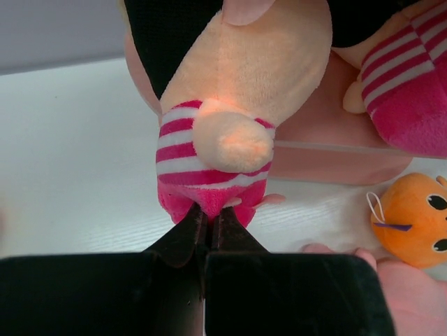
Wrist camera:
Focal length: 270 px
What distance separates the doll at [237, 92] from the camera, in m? The doll at [237, 92] sits about 0.117 meters away.
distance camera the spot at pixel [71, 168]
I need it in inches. Maybe 15.8 inches.
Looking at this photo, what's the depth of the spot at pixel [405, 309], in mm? 313 millimeters or so.
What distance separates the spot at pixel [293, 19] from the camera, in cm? 11.0 centimeters or so.
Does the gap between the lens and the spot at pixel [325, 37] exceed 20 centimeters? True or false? false
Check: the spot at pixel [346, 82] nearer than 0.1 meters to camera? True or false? false
